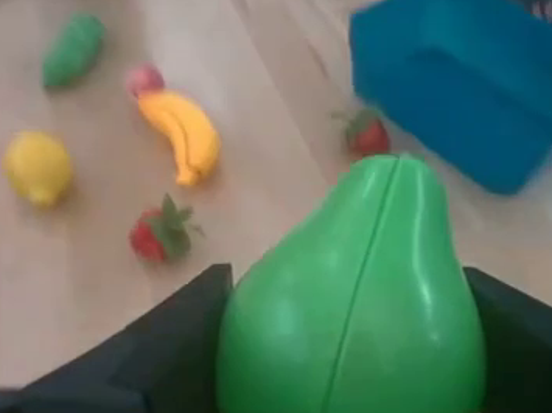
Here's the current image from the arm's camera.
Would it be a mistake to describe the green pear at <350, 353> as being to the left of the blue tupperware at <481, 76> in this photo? no
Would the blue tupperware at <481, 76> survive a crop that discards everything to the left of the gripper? yes
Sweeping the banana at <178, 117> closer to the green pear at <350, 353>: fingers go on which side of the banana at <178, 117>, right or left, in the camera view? left
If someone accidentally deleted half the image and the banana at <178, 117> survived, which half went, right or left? right
